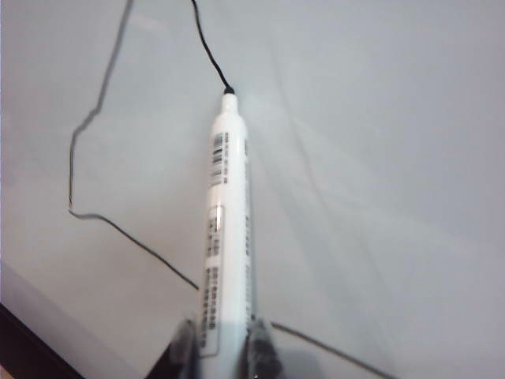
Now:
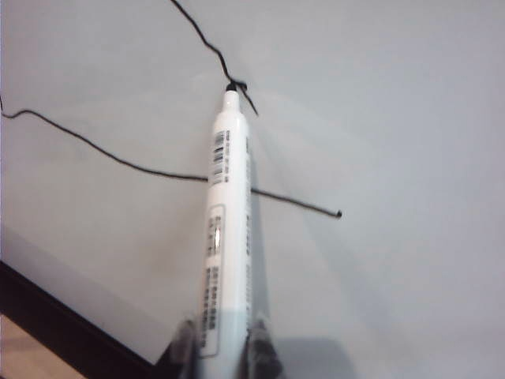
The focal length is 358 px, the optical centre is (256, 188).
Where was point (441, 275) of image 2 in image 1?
out of view
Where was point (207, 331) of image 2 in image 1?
on the gripper
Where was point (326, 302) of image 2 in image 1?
out of view
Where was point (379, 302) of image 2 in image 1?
out of view
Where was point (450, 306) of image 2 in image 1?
out of view
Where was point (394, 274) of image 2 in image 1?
out of view
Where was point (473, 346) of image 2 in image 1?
out of view
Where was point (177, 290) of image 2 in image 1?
out of view
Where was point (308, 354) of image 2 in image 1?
out of view
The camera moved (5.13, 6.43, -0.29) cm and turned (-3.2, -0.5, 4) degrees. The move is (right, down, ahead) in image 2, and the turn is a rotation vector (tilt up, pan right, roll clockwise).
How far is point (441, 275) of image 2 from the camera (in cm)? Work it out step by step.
In image 1: out of view, so can't triangulate
Estimated depth ≈ 15.0 cm
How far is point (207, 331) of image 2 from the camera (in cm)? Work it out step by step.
In image 1: it moves with the camera, so can't triangulate
Estimated depth ≈ 9.2 cm
